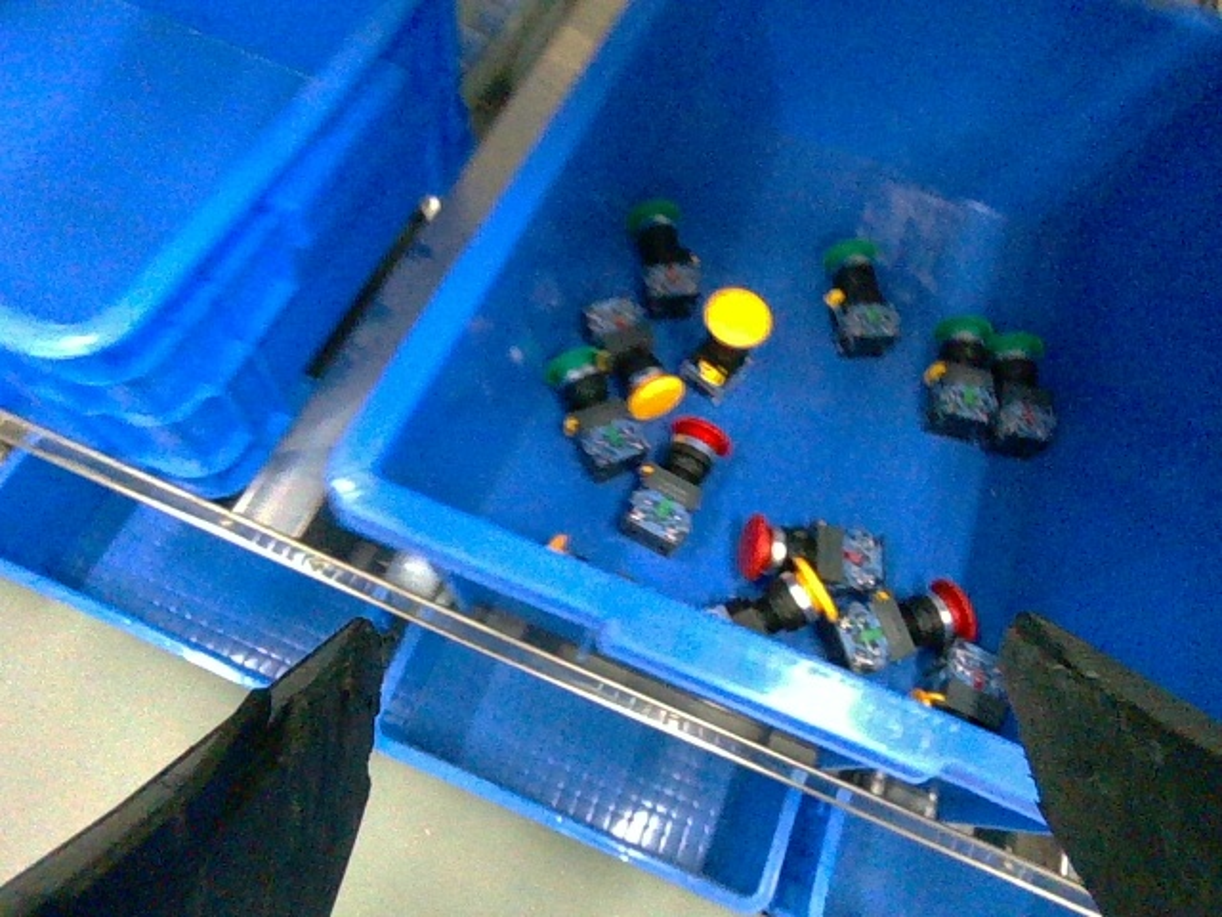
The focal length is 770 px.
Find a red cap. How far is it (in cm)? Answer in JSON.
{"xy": [948, 591], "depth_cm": 41.3}
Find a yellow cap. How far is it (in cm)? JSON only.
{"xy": [736, 314], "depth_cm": 42.8}
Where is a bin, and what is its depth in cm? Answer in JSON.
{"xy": [1024, 151], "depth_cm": 52.4}
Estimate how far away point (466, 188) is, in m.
0.496
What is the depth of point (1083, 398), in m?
0.452
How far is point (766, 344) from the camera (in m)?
0.499
